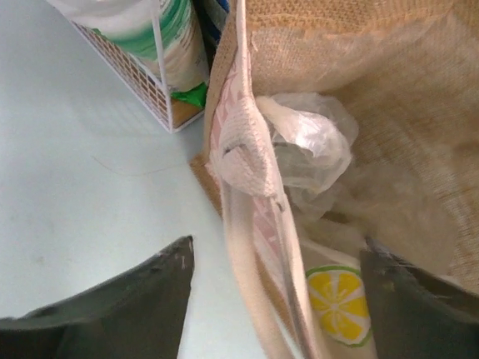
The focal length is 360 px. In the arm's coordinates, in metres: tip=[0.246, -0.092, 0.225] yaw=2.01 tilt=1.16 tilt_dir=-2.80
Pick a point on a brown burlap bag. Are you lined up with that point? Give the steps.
Brown burlap bag: pixel (412, 57)
Going straight down, the gripper lands at: (277, 245)
Gap right in the image ≈ 0.103 m
Gap up in the image ≈ 0.139 m
Image right, in the arm's axes = (cos(yaw), sin(yaw)) = (cos(2.01), sin(2.01)) = (-0.425, 0.905)
Image up, in the arm's axes = (-sin(yaw), cos(yaw)) = (-0.905, -0.425)
Move = gap right · image right + gap up · image up = 0.103 · (-0.425, 0.905) + 0.139 · (-0.905, -0.425) = (-0.170, 0.034) m
Goal = tip + move = (0.246, -0.092) + (-0.170, 0.034) = (0.076, -0.058) m
Length of the move = √((-0.170)² + 0.034²) = 0.173 m
Lined up (within 0.02 m)? 0.173 ≥ 0.02, so no
